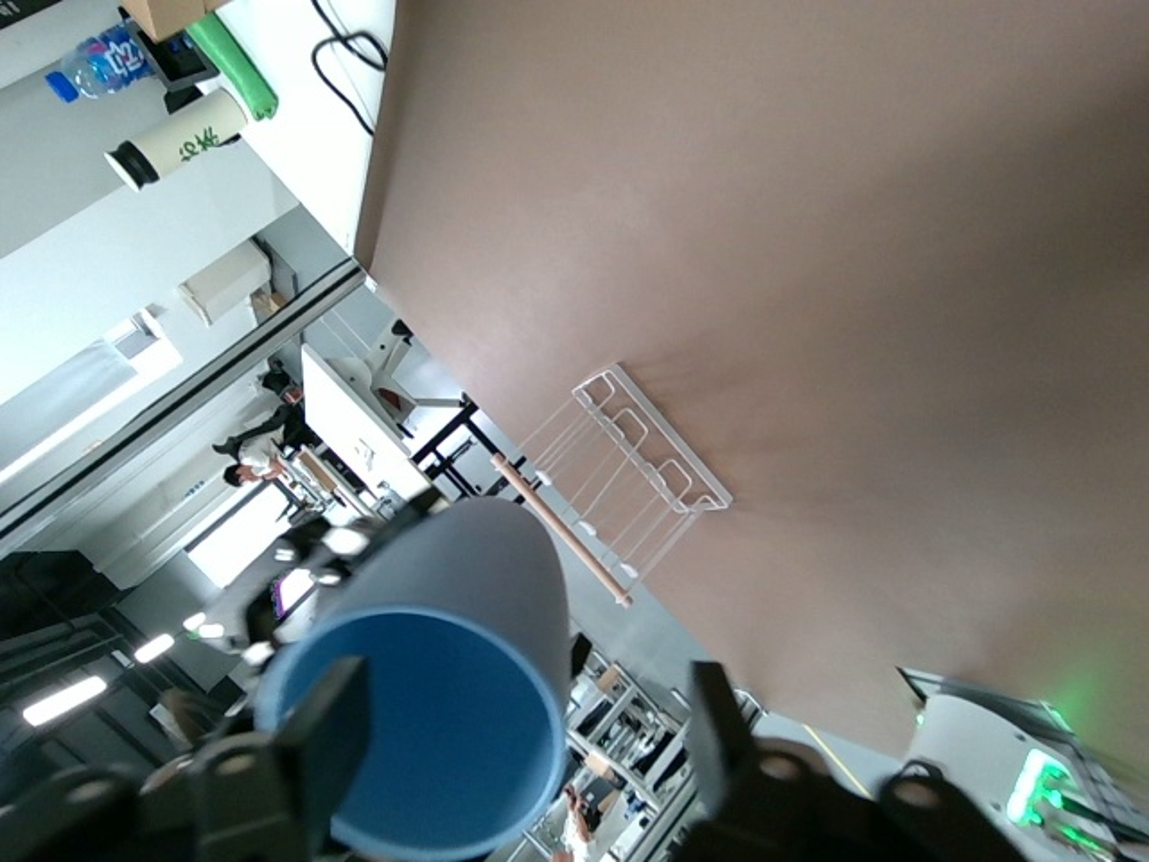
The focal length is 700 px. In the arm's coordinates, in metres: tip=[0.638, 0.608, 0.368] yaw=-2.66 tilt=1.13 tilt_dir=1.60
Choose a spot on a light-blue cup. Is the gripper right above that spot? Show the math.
Light-blue cup: pixel (456, 609)
Spot straight below the gripper: (1131, 9)
Error right in the picture ≈ -0.028 m
Error up in the picture ≈ -0.004 m
Picture right, in the arm's axes = (cos(yaw), sin(yaw)) = (cos(-2.66), sin(-2.66)) = (-0.886, -0.463)
Picture up, in the arm's axes = (-sin(yaw), cos(yaw)) = (0.463, -0.886)
Move = error right · picture right + error up · picture up = -0.028 · (-0.886, -0.463) + (-0.004) · (0.463, -0.886) = (0.023, 0.017) m
New position = tip + move = (0.638, 0.608) + (0.023, 0.017) = (0.661, 0.625) m
Distance to move = √(0.023² + 0.017²) = 0.029 m
Lined up (within 0.02 m)? 0.029 ≥ 0.02, so no
